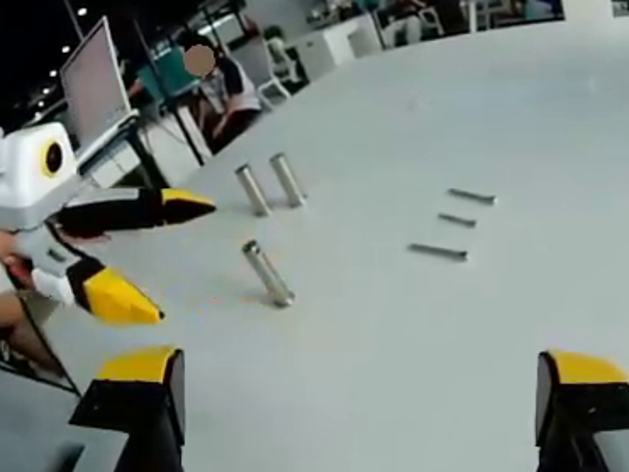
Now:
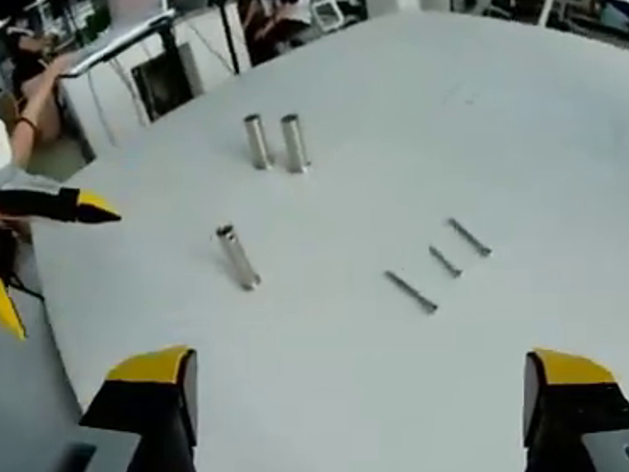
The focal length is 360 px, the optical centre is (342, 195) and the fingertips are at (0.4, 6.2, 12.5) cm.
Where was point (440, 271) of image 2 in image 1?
[456, 227]
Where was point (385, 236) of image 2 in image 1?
[395, 221]
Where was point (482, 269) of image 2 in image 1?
[492, 213]
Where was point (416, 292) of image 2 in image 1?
[442, 250]
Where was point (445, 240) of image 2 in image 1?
[450, 205]
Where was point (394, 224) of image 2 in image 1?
[400, 210]
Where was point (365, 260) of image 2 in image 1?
[385, 244]
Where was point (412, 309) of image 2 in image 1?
[445, 263]
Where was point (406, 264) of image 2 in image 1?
[423, 233]
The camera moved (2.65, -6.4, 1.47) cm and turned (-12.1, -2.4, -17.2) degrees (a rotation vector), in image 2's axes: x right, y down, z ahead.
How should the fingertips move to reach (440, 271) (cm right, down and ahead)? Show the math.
Same point in image 1: (456, 227)
Lens distortion: small
With the camera's turn undone = (456, 227) rotated by (12.1, 2.4, 17.2) degrees = (468, 187)
Disparity in y = 187 − 271 = -84 px
Pixels from centre = 187 − 195 = -8 px
Depth = (focal length × move down − pixels from centre × move ahead) / disparity = (360 × (-6.4) − (-8) × 1.47) / (-84) = (-2304 − (-11.76)) / (-84) = -2292.24 / (-84) = 27.3 cm
Right of the camera ≈ 7.7 cm
Down from the camera ≈ 6.0 cm
Offset = (right, down, depth) − fingertips = (7.7, 6.0, 27.3) − (0.4, 6.2, 12.5) = (7.3, -0.2, 14.8) cm
Between the fingers? no
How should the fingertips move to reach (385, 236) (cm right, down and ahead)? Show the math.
Same point in image 1: (395, 221)
Lens distortion: small
With the camera's turn undone = (395, 221) rotated by (12.1, 2.4, 17.2) degrees = (412, 163)
Disparity in y = 163 − 236 = -73 px
Pixels from centre = 163 − 195 = -32 px
Depth = (focal length × move down − pixels from centre × move ahead) / disparity = (360 × (-6.4) − (-32) × 1.47) / (-73) = (-2304 − (-47.04)) / (-73) = -2256.96 / (-73) = 30.9 cm
Right of the camera = (x − centre x) × depth / focal length = (385 − 342) × 30.9 / 360 = 3.7 cm
Down from the camera = (y − centre y) × depth / focal length = (236 − 195) × 30.9 / 360 = 3.5 cm
Offset = (right, down, depth) − fingertips = (3.7, 3.5, 30.9) − (0.4, 6.2, 12.5) = (3.3, -2.7, 18.4) cm
Between the fingers? no
